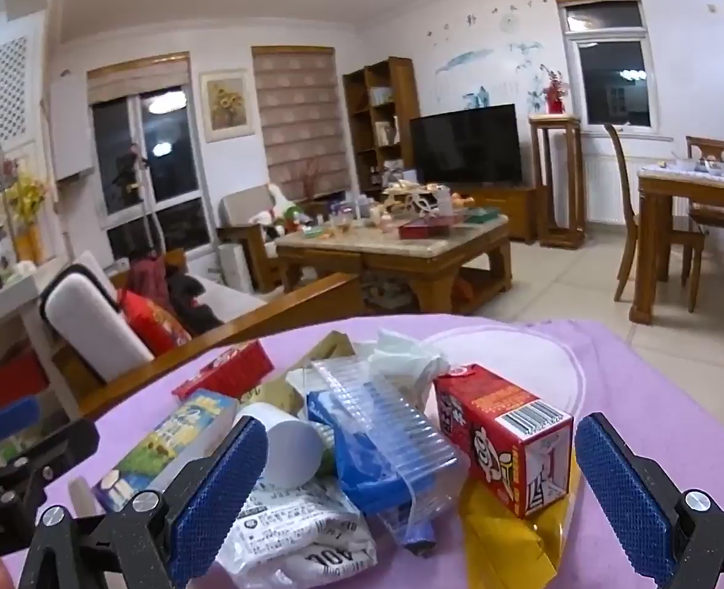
[request] How distant is the spot at pixel (464, 151) from the spot at pixel (188, 326), in m?
[reply] 3.24
[request] How far away does the spot at pixel (443, 24) sit from the point where this was shot, in m?
[reply] 3.56
[request] distance camera the spot at pixel (127, 185)
In m, please.
[reply] 2.95
[request] Range to the spot at pixel (308, 232), in m?
[reply] 2.84
[request] How far back from the lens is the spot at pixel (188, 326), in m?
[reply] 1.44
[request] Could you tell me how far apart the spot at pixel (205, 284) and the spot at pixel (308, 232) really are, in m?
[reply] 0.92
[request] Guess how far the spot at pixel (681, 188) is from the lens. In m, please.
[reply] 1.28
[request] How much extra distance from the camera does the spot at pixel (464, 151) have compared with the spot at pixel (205, 284), in m?
[reply] 1.40
